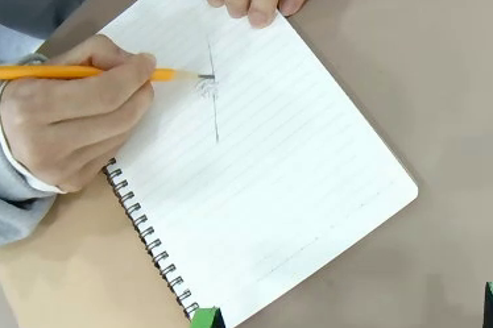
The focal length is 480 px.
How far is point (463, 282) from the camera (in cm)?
22.8
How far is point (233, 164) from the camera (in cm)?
26.1
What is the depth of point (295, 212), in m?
0.250
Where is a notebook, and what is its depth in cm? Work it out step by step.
Location: (253, 174)
Opposite edges: (125, 210), (321, 64)
Size in the image = sqrt((321 - 125)^2 + (210 - 64)^2) = 244 px
Actual size ≈ 14.4 cm
Distance = focal length * actual size / size in the image = 480 * 14.4 / 244 = 28.3 cm
